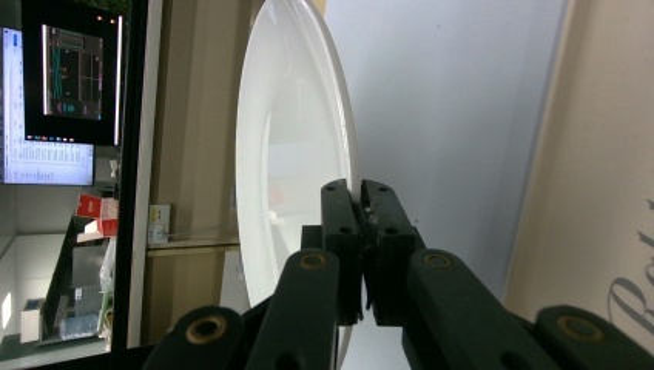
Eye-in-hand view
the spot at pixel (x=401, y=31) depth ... 25.2 cm.
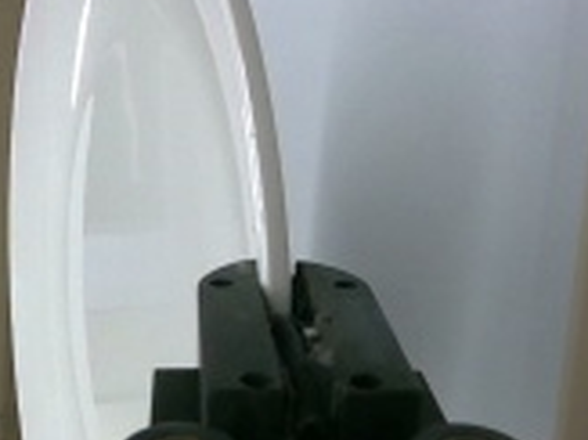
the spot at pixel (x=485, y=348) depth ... 24.9 cm.
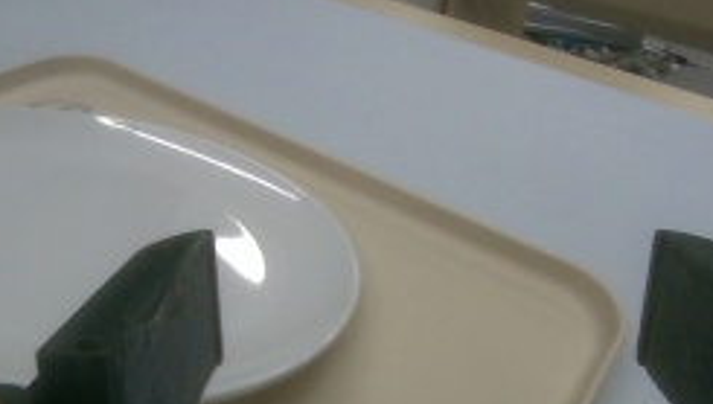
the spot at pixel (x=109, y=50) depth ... 44.9 cm.
